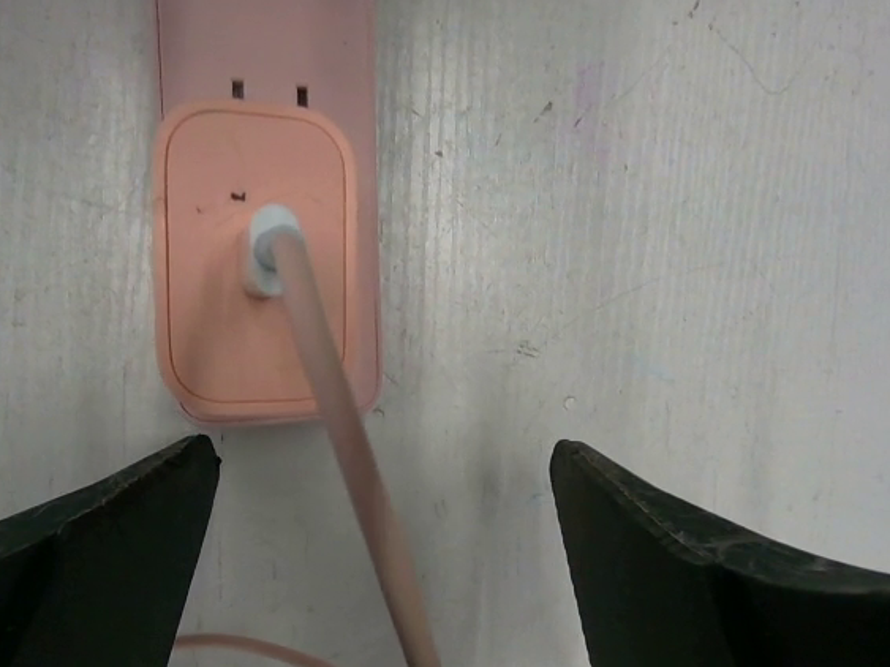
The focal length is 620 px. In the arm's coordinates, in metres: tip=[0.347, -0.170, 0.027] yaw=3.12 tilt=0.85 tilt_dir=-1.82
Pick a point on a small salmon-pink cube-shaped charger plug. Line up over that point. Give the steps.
Small salmon-pink cube-shaped charger plug: pixel (231, 157)
Going straight down, the gripper lands at: (370, 445)
Error right in the image ≈ -0.034 m
Error up in the image ≈ 0.062 m
Image right, in the arm's axes = (cos(yaw), sin(yaw)) = (cos(3.12), sin(3.12)) = (-1.000, 0.022)
Image up, in the arm's axes = (-sin(yaw), cos(yaw)) = (-0.022, -1.000)
Move = error right × image right + error up × image up = -0.034 × (-1.000, 0.022) + 0.062 × (-0.022, -1.000) = (0.033, -0.063) m
Goal = tip + move = (0.347, -0.170) + (0.033, -0.063) = (0.380, -0.233) m
Length of the move = √(0.033² + (-0.063)²) = 0.071 m
Lined up before moving (within 0.02 m)? 0.071 ≥ 0.02, so no
